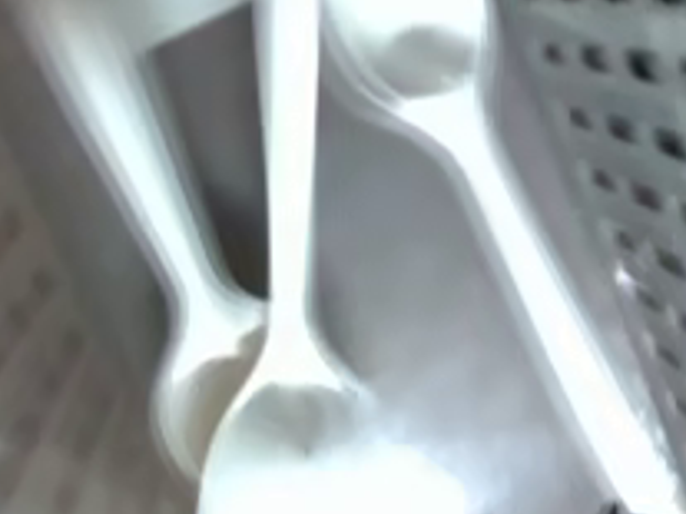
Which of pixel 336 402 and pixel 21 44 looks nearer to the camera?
pixel 21 44

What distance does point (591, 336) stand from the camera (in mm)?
242

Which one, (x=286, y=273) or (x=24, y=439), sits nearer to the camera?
(x=24, y=439)

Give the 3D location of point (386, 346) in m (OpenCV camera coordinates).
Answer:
(0.009, 0.019, 0.238)

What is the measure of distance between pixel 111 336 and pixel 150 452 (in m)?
0.028

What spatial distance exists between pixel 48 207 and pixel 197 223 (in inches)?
1.24

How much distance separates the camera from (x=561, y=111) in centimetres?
21.7

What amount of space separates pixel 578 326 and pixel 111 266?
0.102 metres

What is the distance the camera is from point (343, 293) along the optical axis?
234mm

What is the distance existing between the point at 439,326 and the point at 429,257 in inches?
0.63

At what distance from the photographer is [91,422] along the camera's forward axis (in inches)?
8.36

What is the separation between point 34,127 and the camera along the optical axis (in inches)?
8.56

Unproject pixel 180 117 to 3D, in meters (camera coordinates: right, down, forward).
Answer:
(-0.034, -0.029, 0.221)

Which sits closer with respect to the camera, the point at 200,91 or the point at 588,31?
the point at 588,31

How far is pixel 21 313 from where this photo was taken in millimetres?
199

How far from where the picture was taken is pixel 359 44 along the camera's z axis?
21.5 centimetres

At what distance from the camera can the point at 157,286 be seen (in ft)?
0.753

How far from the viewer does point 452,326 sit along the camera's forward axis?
9.40 inches

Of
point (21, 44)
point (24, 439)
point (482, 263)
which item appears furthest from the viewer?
point (482, 263)

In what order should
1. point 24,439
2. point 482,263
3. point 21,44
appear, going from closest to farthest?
point 24,439 < point 21,44 < point 482,263

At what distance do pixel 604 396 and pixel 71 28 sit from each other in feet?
0.461

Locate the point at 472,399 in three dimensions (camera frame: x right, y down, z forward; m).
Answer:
(0.028, 0.031, 0.244)

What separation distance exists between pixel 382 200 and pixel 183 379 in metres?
0.058
